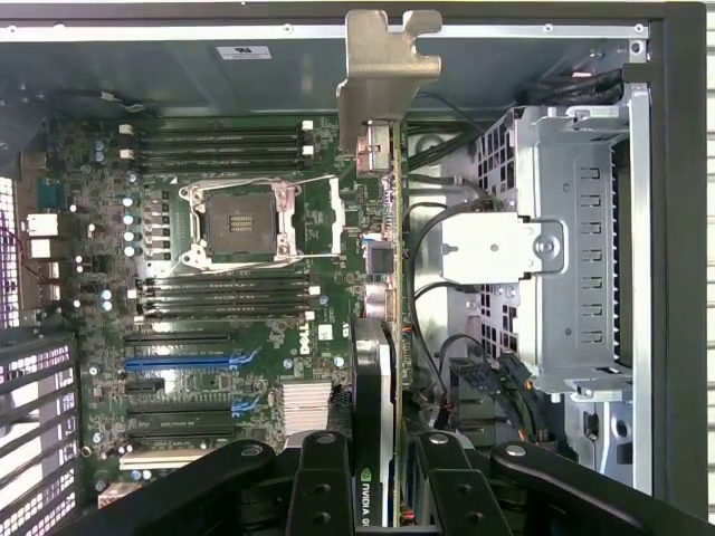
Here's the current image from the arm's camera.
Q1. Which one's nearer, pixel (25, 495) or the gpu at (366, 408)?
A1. gpu at (366, 408)

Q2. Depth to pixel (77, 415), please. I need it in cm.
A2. 37.0

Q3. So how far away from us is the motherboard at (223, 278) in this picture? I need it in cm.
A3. 37.2

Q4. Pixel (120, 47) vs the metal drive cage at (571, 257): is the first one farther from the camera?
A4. No

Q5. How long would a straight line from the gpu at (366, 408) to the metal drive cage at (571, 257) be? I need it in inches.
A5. 9.1

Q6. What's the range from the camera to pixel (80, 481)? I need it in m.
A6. 0.370

